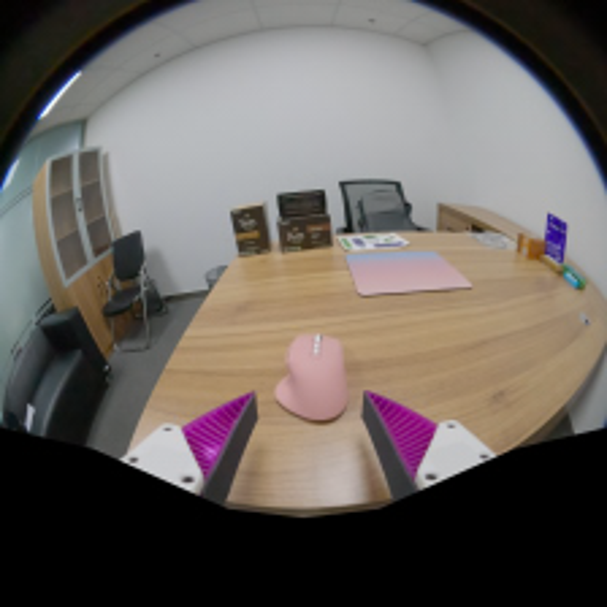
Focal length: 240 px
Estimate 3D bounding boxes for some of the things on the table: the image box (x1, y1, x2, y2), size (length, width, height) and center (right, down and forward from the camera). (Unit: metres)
- pink computer mouse: [276, 333, 347, 420], [0.096, 0.075, 0.038], [0.010, 0.082, 0.258] m

